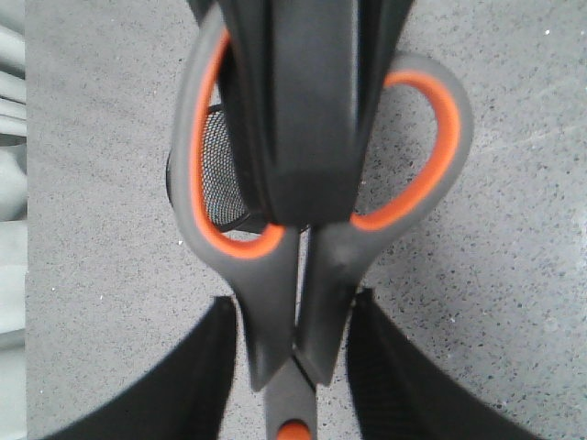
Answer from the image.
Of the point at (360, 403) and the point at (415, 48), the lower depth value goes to the point at (360, 403).
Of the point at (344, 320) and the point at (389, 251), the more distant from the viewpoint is the point at (389, 251).
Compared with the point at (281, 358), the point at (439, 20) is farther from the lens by nine inches.
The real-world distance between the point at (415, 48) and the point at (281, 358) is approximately twelve inches.
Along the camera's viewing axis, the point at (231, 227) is twelve inches out.
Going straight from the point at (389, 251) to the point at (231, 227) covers five inches.
